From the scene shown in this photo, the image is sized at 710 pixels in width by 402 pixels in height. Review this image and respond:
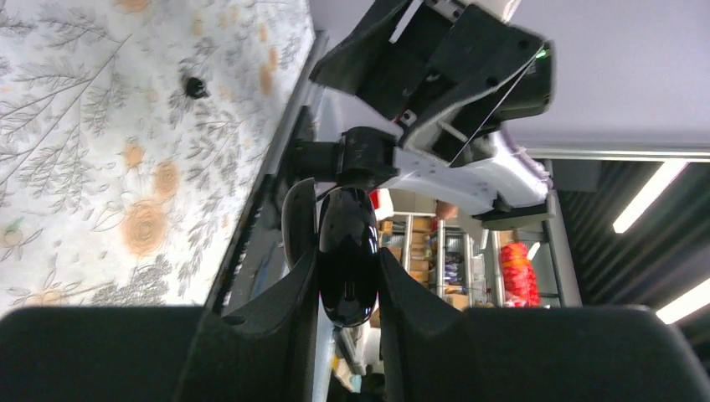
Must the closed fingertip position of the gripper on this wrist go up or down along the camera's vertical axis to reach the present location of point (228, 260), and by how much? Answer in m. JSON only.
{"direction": "down", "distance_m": 0.040}

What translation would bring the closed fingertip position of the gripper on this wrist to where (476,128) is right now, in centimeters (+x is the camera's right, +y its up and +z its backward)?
(8.7, 7.3, -10.5)

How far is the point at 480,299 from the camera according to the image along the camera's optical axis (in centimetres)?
404.7

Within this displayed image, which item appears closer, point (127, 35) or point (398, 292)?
point (398, 292)

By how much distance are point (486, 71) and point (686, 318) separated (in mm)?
3352

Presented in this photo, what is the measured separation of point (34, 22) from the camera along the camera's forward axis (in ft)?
0.600

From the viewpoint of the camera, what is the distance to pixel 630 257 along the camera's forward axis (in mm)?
3177

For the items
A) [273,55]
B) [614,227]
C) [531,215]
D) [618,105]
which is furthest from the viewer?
[614,227]

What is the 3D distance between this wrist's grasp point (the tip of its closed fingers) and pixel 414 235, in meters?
4.600

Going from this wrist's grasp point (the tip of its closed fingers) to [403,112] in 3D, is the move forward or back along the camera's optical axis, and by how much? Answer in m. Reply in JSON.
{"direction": "forward", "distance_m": 0.132}

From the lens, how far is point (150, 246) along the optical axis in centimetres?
26.9

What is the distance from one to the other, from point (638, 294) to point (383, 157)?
11.793 ft

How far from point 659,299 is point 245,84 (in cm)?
361.8

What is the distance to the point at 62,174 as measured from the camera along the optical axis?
0.655 feet

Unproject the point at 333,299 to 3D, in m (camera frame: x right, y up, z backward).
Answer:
(-0.008, -0.033, -0.124)

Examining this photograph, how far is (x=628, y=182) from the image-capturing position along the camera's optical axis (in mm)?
3229

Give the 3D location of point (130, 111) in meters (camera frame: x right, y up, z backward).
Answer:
(-0.156, 0.064, -0.245)

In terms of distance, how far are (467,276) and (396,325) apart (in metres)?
4.366

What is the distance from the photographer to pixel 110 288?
234 millimetres

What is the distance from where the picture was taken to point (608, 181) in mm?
3517

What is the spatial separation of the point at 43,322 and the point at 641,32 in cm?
85.9

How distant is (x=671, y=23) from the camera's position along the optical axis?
0.612 metres

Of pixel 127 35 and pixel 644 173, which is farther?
pixel 644 173

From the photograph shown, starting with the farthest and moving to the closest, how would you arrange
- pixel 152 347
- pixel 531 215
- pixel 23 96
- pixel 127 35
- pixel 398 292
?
pixel 531 215 → pixel 127 35 → pixel 23 96 → pixel 398 292 → pixel 152 347

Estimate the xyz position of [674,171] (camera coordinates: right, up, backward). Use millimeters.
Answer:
(2413, 255, -2704)

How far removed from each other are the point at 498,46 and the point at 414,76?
62 mm
